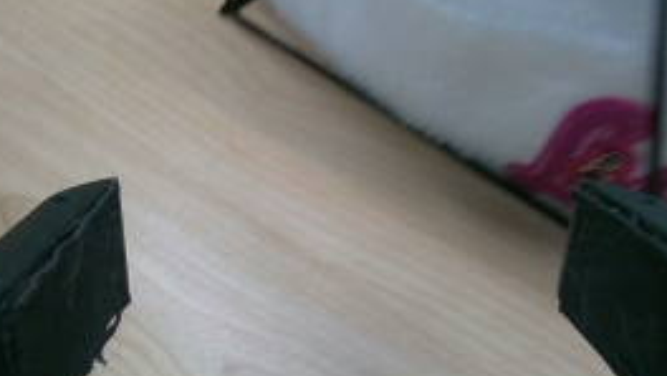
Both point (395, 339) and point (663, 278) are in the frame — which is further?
point (395, 339)

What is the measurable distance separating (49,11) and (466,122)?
18.4cm

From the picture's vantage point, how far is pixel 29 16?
0.751 ft

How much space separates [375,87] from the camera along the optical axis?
20.8 centimetres

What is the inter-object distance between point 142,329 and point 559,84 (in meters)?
0.141

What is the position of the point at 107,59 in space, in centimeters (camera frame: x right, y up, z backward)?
(-9.3, 5.3, -21.8)

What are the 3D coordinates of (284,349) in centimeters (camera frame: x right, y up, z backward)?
(-1.5, -4.7, -16.0)

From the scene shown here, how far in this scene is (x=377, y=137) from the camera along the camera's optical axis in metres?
0.207

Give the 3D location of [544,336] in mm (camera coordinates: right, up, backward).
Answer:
(63, -45, -170)

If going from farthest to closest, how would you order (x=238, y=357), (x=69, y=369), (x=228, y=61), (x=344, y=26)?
(x=228, y=61) → (x=344, y=26) → (x=238, y=357) → (x=69, y=369)

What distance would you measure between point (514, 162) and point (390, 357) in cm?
7.7

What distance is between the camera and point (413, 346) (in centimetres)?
16.5

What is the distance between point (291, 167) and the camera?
19.6cm

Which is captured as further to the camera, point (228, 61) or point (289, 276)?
point (228, 61)

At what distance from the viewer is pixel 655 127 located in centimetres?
15.7

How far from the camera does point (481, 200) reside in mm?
195

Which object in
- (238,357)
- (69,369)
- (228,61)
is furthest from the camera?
(228,61)

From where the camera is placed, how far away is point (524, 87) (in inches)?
6.71

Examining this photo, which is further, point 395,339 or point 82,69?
point 82,69

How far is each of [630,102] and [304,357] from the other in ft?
0.381

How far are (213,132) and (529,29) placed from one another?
0.367ft

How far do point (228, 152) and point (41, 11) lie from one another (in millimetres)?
117

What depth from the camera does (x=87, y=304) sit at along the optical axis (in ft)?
0.250
